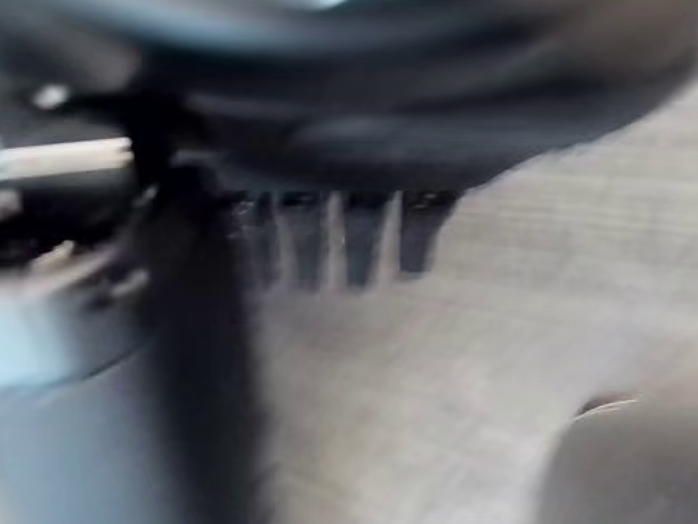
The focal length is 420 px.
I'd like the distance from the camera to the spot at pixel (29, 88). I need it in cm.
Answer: Roughly 4.4 centimeters.
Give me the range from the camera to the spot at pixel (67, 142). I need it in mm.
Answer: Roughly 46 millimeters.
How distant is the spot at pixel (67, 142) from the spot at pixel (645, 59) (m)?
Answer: Roughly 0.065 meters.
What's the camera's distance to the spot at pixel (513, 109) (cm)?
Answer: Roughly 5.5 centimeters.
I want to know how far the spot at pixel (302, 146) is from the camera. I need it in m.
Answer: Roughly 0.062 meters.
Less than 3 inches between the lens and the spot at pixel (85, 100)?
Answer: Yes.
